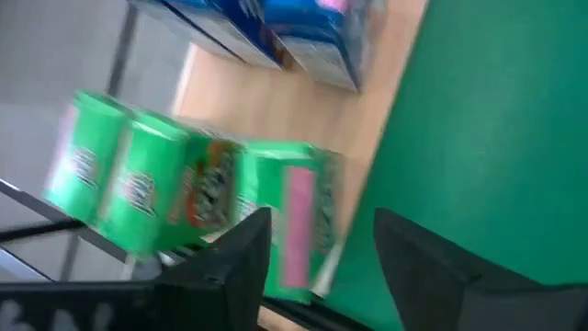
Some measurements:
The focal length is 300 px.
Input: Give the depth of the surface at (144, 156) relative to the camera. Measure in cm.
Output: 15.5 cm
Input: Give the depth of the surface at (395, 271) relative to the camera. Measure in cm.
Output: 8.8 cm
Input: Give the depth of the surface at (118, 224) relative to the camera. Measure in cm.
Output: 15.7 cm
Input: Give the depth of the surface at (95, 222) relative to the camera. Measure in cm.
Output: 16.7 cm
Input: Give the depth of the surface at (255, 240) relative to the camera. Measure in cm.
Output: 8.0 cm
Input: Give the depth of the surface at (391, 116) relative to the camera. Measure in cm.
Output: 27.9 cm
